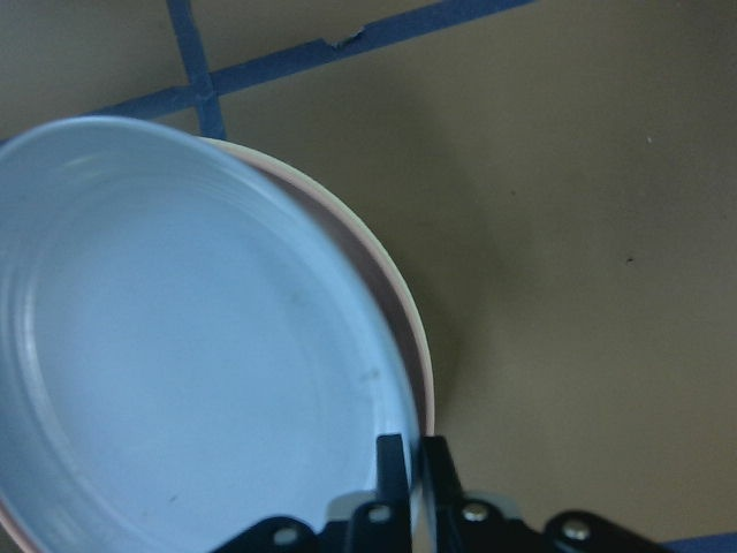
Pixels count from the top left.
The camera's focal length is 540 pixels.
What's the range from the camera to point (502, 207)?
The camera is 0.213 meters from point (502, 207).
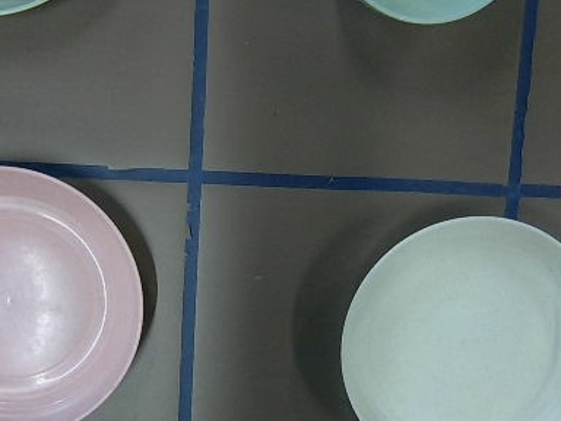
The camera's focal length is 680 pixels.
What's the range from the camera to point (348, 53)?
The camera is 0.508 meters from point (348, 53).
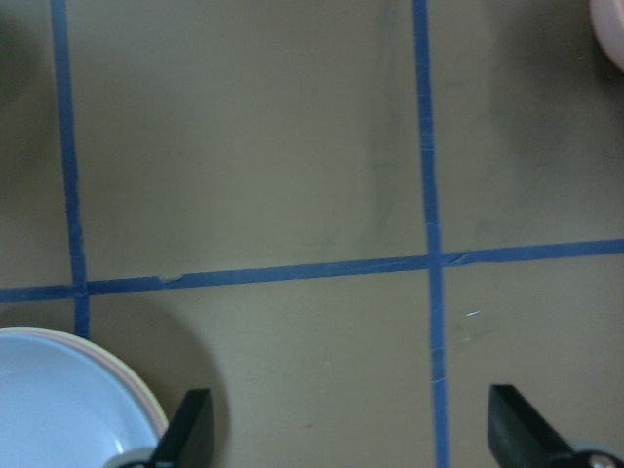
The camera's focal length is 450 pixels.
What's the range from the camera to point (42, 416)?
The camera is 0.308 meters from point (42, 416).
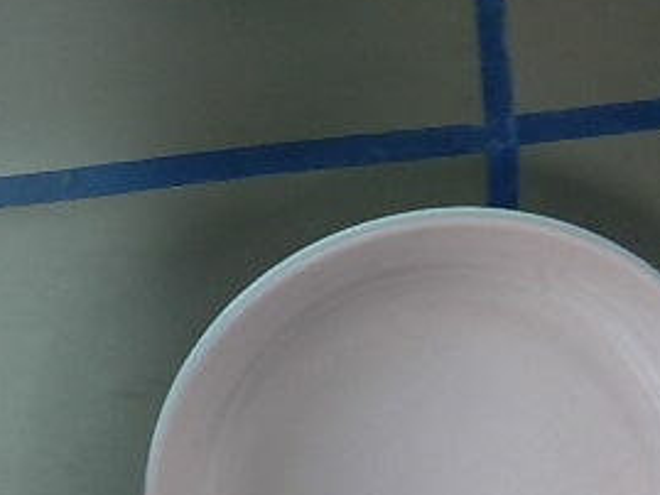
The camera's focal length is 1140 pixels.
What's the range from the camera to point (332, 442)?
The camera is 0.384 meters from point (332, 442).
